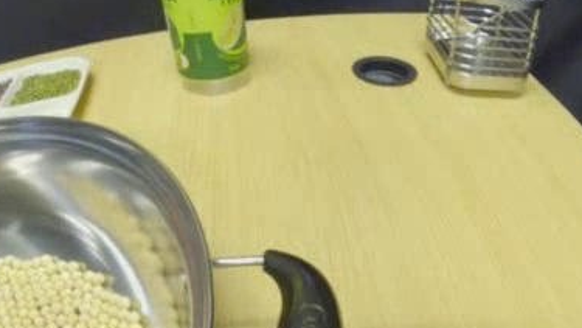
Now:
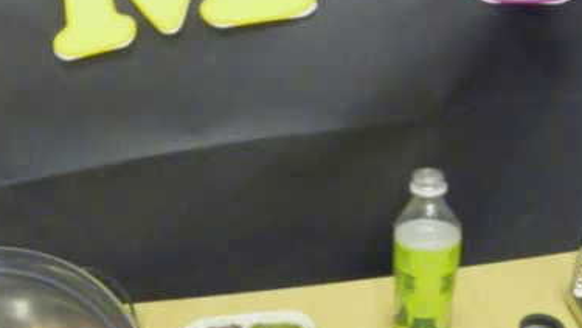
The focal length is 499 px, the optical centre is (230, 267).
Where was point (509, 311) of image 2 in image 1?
[342, 53]
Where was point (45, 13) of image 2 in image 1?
out of view
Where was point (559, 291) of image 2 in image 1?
[415, 39]
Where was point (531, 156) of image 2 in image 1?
out of view
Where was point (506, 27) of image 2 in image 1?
out of view
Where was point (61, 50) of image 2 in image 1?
out of view
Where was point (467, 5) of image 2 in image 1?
out of view
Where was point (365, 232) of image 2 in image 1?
out of view
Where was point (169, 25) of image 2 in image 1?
out of view
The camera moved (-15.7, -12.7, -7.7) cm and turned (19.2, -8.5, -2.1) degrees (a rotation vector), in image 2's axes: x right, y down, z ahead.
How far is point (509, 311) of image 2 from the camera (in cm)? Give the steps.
Match in image 1: (342, 53)
Lens distortion: too large to triangulate
Depth by eye: about 52.2 cm
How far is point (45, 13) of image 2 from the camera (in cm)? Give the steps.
Match in image 1: out of view, so can't triangulate
Depth by eye: about 58.5 cm
